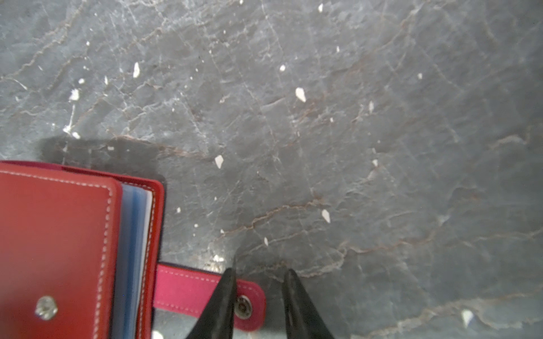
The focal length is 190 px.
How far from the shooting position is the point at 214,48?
9.5 cm

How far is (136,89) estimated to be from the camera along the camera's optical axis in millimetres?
100

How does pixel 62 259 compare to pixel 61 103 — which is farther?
pixel 61 103

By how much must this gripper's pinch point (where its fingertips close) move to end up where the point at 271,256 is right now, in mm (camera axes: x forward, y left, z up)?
(3, -7, 8)

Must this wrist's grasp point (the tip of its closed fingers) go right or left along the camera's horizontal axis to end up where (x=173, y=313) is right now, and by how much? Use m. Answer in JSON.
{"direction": "left", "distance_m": 0.046}

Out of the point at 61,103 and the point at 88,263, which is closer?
the point at 88,263

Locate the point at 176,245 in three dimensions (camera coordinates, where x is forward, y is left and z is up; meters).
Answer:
(0.102, 0.045, -0.038)

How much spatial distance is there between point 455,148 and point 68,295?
17.8 cm

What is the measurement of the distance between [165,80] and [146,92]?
0.038 feet

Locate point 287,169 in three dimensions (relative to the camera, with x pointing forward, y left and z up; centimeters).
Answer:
(9.5, -1.4, 0.0)

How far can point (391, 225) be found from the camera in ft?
0.301

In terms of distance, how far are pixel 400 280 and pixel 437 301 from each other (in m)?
0.019

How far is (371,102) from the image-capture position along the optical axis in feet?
0.296

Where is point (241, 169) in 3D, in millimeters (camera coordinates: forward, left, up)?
(97, 9, 0)

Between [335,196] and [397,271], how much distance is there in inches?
1.78

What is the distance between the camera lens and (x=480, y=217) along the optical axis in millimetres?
88

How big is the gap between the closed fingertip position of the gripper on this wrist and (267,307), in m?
0.018

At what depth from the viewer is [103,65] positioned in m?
0.101

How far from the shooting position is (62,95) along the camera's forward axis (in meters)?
0.103

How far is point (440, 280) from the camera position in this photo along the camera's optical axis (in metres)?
0.091

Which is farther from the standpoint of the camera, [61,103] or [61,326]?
[61,103]

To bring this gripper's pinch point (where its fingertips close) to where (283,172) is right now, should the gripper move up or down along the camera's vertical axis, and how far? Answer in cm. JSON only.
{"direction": "up", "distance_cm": 4.9}

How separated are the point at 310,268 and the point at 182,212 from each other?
7.1cm

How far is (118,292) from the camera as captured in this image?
83 millimetres

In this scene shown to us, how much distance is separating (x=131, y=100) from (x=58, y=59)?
0.046 m
